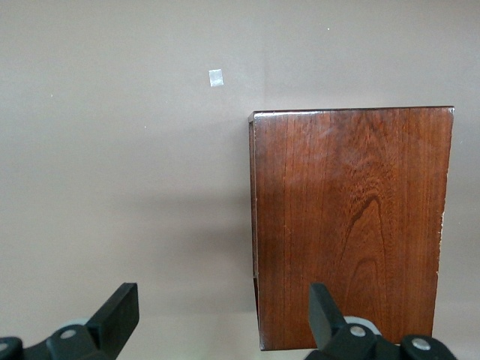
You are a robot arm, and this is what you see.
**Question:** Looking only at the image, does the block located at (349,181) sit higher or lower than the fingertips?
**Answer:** Higher.

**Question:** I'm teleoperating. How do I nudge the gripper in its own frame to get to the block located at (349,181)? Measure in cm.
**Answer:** right 15 / up 5 / forward 22

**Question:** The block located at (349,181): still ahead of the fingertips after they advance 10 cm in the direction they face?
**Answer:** Yes.

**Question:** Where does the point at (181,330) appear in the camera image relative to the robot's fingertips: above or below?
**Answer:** Below.

